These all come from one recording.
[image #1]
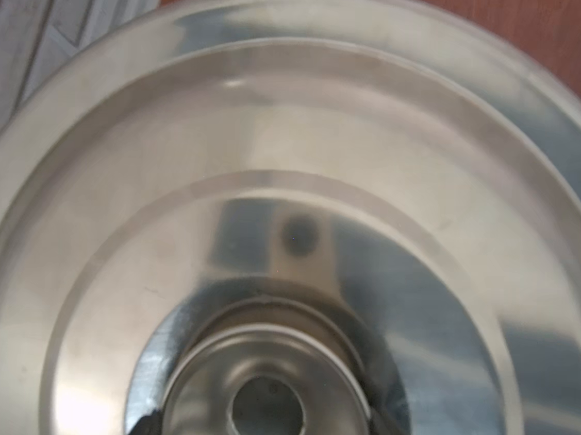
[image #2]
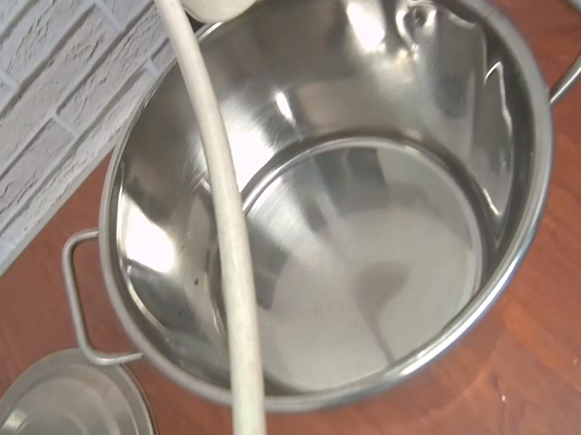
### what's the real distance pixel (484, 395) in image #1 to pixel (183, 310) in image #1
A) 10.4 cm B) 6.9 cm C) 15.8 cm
A

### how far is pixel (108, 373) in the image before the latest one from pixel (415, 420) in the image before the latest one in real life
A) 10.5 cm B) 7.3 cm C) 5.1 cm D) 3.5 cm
A

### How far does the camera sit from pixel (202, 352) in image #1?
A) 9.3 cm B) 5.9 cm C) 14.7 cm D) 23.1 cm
A

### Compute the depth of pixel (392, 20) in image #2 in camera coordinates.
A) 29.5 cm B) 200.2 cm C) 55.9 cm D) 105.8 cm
A

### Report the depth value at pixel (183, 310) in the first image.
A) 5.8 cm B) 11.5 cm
B

